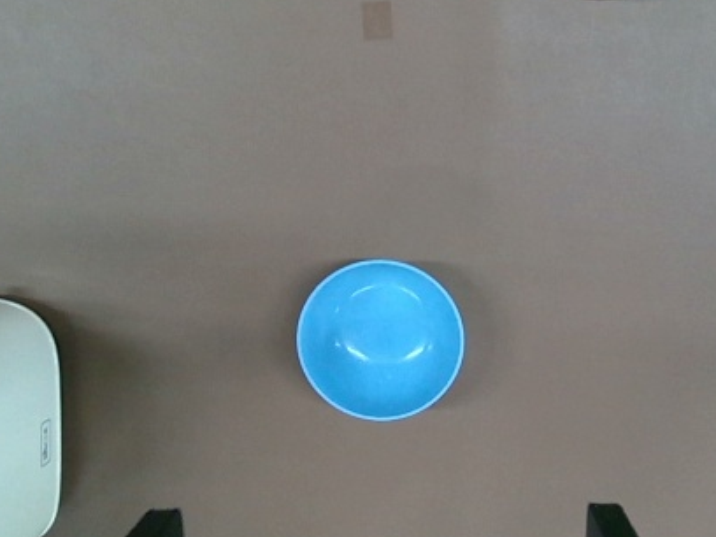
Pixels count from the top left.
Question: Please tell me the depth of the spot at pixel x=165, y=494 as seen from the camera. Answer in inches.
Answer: Seen from the camera, the spot at pixel x=165, y=494 lies at a depth of 25.8 inches.

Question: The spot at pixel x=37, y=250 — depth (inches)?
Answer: The camera is separated from the spot at pixel x=37, y=250 by 24.4 inches.

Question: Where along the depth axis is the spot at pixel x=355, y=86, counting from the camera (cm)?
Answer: The spot at pixel x=355, y=86 lies at roughly 56.6 centimeters from the camera.

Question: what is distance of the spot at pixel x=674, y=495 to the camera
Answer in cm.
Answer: The distance from the camera to the spot at pixel x=674, y=495 is 60.6 centimeters.

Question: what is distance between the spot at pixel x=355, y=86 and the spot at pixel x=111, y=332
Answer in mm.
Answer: From the spot at pixel x=355, y=86 to the spot at pixel x=111, y=332 it is 306 millimeters.

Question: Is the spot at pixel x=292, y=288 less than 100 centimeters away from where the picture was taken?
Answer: yes

